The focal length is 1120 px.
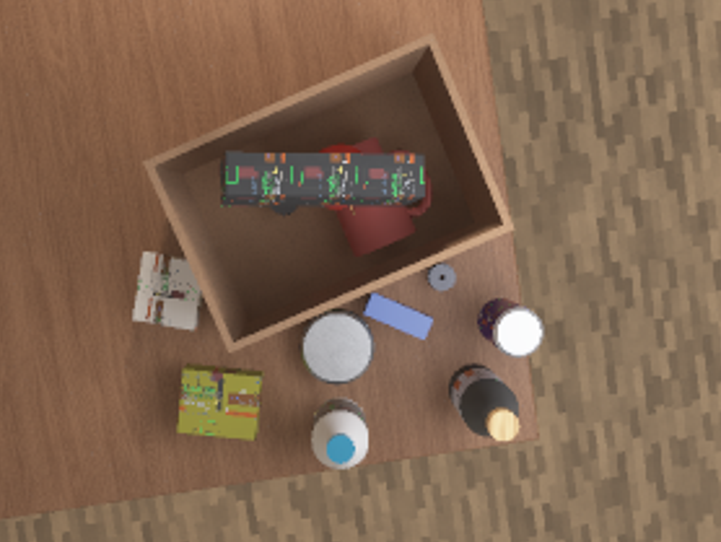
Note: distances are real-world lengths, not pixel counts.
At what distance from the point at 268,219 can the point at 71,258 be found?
0.763 feet

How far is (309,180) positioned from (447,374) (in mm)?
361

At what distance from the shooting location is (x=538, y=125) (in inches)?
85.31

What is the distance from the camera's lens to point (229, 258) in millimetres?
1296

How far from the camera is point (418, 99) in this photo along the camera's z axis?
50.87 inches

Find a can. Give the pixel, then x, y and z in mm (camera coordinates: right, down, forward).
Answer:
[509, 328], at (156, 60, 1176)

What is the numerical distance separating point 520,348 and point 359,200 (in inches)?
9.35

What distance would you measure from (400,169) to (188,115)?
0.329m

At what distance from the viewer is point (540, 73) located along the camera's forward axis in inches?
85.12

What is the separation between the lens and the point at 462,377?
1254 mm

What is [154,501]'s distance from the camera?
2.185 metres

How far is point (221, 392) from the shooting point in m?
1.259

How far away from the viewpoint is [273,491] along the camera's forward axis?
7.186ft

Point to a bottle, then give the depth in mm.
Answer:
[483,403], 1140 mm

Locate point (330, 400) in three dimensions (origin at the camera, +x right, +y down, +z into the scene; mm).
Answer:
(-35, 151, 1300)

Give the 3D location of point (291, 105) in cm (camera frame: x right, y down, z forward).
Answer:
(-6.6, -15.6, 107.4)
